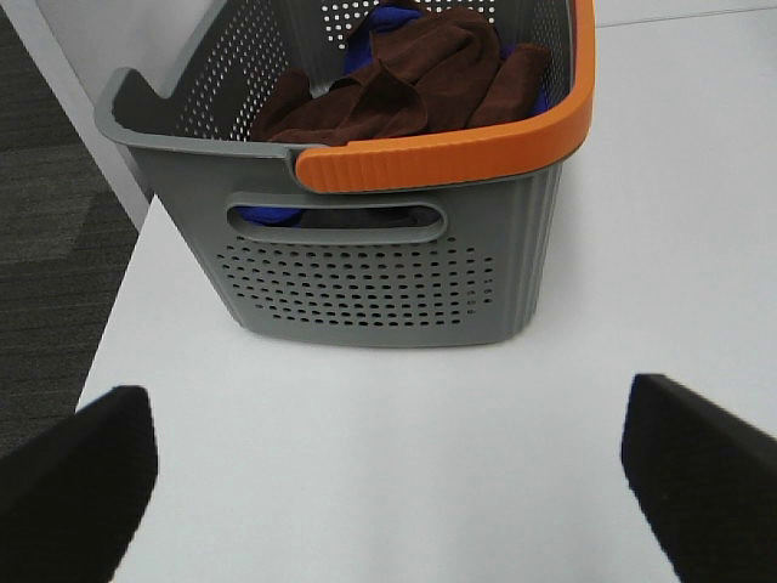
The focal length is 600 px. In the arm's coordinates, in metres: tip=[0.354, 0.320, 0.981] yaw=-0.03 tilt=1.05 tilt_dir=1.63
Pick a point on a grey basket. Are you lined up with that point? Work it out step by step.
Grey basket: at (449, 282)
Spot straight below the gripper: below the image
Offset right in the image ≈ 0.018 m
Offset up in the image ≈ 0.168 m
Image right, in the arm's axes = (cos(yaw), sin(yaw)) = (cos(-0.03), sin(-0.03)) = (1.000, -0.030)
Image up, in the arm's axes = (-sin(yaw), cos(yaw)) = (0.030, 1.000)
Move = offset right * image right + offset up * image up = 0.018 * (1.000, -0.030) + 0.168 * (0.030, 1.000) = (0.023, 0.167) m
Goal = tip + move = (0.354, 0.320) + (0.023, 0.167) = (0.377, 0.487) m
Distance to move = sqrt(0.023^2 + 0.167^2) = 0.169 m
Lined up (within 0.02 m)? 0.169 >= 0.02, so no
